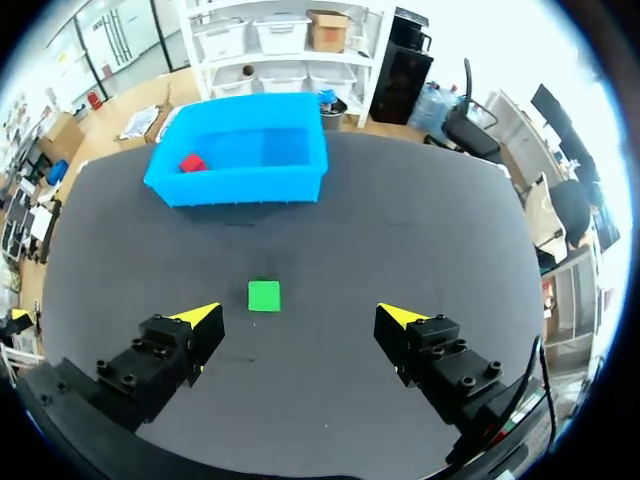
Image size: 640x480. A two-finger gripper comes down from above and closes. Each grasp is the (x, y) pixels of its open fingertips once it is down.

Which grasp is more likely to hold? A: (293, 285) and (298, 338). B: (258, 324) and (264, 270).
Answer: B

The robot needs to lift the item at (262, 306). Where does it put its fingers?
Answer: [[243, 297], [291, 298]]

